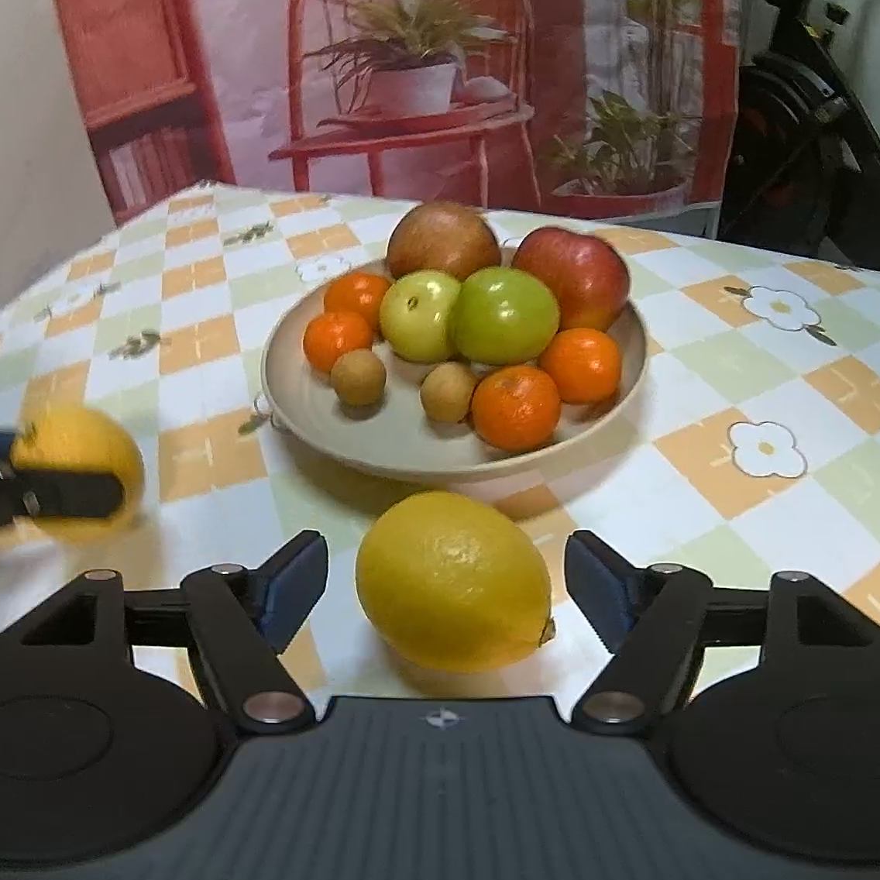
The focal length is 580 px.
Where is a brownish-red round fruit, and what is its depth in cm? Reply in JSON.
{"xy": [452, 238], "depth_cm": 30.7}
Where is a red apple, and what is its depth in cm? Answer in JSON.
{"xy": [582, 270], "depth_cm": 26.7}
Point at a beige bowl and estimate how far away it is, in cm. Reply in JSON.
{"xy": [388, 438], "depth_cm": 26.5}
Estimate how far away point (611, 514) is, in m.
0.23
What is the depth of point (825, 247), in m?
1.07
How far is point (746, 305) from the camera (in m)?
0.34
